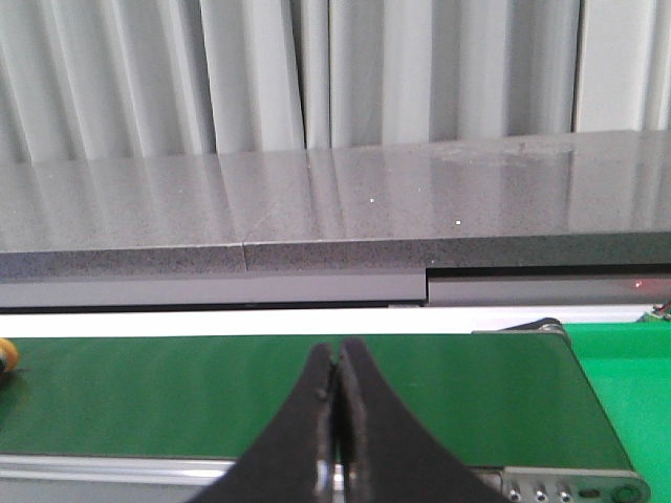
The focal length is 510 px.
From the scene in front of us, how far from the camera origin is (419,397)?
37.3 cm

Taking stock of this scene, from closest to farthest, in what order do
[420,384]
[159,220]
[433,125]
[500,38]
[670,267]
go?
[420,384]
[670,267]
[159,220]
[500,38]
[433,125]

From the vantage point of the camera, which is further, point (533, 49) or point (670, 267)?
point (533, 49)

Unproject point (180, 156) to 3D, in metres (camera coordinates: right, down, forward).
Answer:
(-0.358, -0.196, 1.224)

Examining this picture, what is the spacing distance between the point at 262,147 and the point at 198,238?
0.618 meters

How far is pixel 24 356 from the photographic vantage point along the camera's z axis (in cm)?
47.0

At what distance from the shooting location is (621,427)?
0.421m

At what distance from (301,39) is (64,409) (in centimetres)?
95.2

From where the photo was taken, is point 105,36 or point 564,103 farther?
point 105,36

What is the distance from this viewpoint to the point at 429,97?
1133mm

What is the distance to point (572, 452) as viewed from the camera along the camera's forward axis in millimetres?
313

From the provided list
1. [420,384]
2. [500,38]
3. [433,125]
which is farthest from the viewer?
[433,125]

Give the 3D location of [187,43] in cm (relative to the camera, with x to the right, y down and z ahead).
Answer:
(-32.2, -43.5, 115.4)

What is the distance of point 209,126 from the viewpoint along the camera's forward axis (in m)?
1.242

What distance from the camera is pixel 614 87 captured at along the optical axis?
1081mm

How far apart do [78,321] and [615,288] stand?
0.666m

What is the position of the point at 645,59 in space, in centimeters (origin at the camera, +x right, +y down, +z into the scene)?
(62.7, -36.1, 104.3)

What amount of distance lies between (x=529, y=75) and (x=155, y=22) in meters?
0.835

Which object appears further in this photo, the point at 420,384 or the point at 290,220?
the point at 290,220

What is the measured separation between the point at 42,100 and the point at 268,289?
0.965 meters

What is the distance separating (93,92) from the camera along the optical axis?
1.246 meters

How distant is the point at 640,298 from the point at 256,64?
894 millimetres

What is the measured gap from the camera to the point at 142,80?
120.9cm
